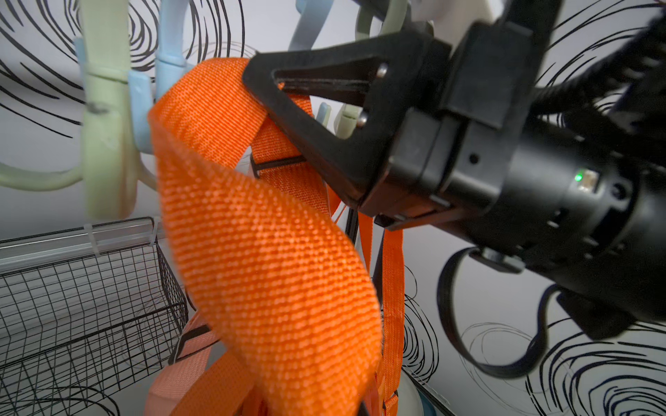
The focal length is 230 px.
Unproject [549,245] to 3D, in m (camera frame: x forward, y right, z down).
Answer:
(0.084, 0.080, 0.012)

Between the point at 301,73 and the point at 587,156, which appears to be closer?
the point at 587,156

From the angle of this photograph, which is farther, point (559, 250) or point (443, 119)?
point (559, 250)

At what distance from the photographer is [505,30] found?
6.1 cm

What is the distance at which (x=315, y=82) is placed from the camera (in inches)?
4.35

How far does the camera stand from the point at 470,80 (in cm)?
6.1

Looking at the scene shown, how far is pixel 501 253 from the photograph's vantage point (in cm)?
9.6

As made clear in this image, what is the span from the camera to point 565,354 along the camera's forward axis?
0.44m

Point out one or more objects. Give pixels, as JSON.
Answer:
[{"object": "wide strap", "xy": [270, 252]}]

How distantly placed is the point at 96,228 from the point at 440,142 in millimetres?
432

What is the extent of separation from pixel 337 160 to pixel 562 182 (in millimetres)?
76

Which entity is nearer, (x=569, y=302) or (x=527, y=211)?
(x=527, y=211)

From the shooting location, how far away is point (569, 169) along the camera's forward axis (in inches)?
3.03

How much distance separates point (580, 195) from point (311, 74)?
0.11m

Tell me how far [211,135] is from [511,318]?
0.65 metres

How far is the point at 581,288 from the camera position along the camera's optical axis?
0.298 feet

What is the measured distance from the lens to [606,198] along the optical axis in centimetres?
7.6

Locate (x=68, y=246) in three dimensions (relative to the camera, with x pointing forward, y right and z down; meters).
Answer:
(0.300, -0.340, 0.043)
